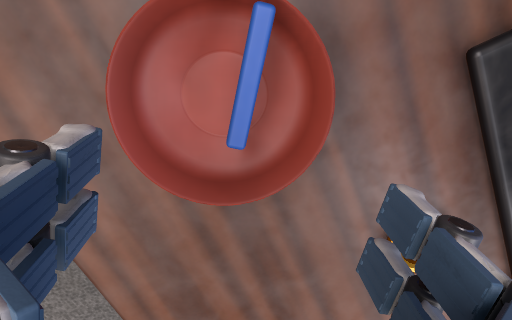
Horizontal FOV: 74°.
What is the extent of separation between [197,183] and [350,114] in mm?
163

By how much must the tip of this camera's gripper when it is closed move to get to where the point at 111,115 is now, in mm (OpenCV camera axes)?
(-110, -56, 124)

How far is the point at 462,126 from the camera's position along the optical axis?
1.135 feet

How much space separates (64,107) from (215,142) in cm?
14.4

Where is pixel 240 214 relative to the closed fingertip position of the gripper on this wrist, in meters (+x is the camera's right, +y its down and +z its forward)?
(-0.011, 0.039, 0.223)

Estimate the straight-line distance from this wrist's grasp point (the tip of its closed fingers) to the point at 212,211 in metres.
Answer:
0.226

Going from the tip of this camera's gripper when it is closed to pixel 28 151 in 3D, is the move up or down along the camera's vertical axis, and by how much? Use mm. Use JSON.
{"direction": "up", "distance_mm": 23}

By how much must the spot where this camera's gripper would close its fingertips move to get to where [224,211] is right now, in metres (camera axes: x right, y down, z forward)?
(-0.028, 0.036, 0.220)

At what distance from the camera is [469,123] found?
34.5 cm

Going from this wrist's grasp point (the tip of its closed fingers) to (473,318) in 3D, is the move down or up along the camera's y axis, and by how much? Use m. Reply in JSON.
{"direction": "down", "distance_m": 0.024}

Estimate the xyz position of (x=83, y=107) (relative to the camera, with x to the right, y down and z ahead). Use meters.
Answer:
(-0.162, -0.049, 0.318)

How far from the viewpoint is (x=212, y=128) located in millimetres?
325

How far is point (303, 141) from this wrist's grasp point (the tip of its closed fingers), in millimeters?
172

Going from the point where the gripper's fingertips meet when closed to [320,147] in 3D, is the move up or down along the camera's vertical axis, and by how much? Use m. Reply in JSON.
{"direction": "up", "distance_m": 0.031}

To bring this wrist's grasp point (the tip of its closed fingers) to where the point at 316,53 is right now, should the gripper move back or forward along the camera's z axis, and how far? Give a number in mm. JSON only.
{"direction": "forward", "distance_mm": 122}

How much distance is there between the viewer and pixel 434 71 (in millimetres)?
324

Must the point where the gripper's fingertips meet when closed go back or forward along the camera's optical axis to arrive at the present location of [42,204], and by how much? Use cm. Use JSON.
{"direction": "back", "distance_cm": 5.2}

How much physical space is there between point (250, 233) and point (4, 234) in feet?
1.022

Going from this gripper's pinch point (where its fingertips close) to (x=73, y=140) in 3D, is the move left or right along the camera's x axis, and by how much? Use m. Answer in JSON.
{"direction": "left", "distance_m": 0.055}

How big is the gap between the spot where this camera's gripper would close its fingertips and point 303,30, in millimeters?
172
